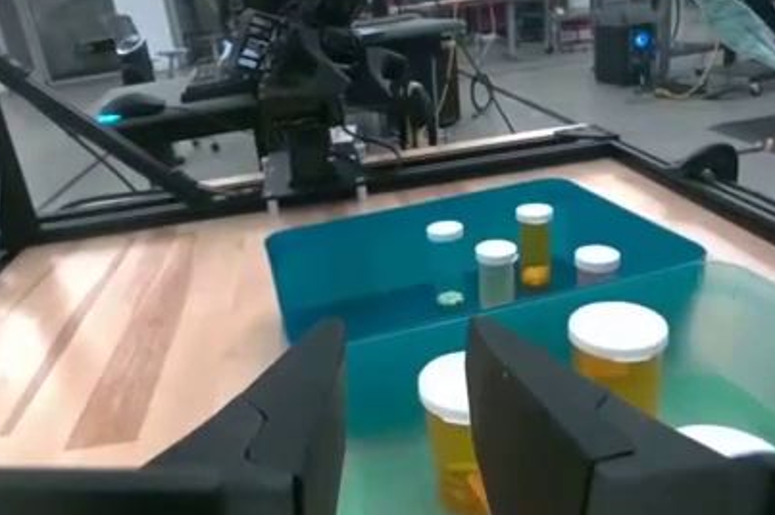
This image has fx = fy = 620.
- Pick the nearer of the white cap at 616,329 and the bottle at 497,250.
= white cap
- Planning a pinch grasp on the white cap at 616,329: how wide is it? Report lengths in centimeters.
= 4
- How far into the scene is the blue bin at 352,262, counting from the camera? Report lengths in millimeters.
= 503
